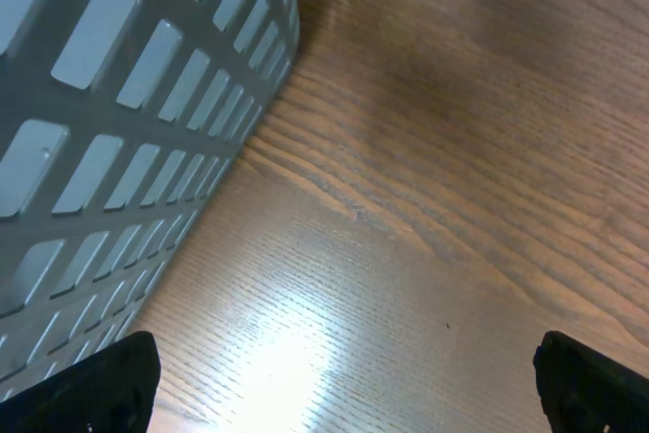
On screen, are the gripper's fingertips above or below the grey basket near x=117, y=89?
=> Below
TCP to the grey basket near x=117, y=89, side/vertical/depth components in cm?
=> Left by 6 centimeters, then up by 6 centimeters, then forward by 4 centimeters
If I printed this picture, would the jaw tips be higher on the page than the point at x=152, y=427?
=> Yes
